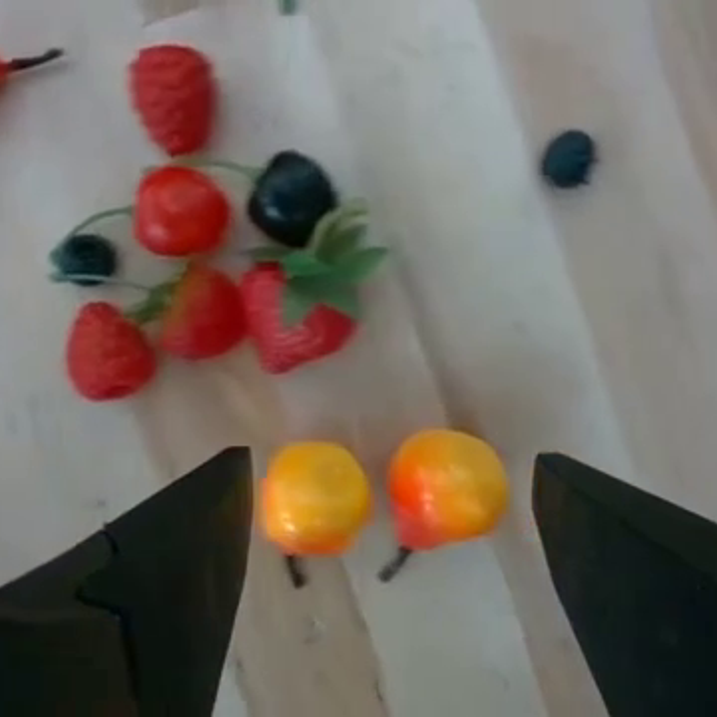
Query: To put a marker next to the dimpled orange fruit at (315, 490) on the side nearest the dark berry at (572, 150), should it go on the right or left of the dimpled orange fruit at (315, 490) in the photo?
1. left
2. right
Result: 2
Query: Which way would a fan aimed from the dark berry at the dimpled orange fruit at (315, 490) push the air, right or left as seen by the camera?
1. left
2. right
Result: 1
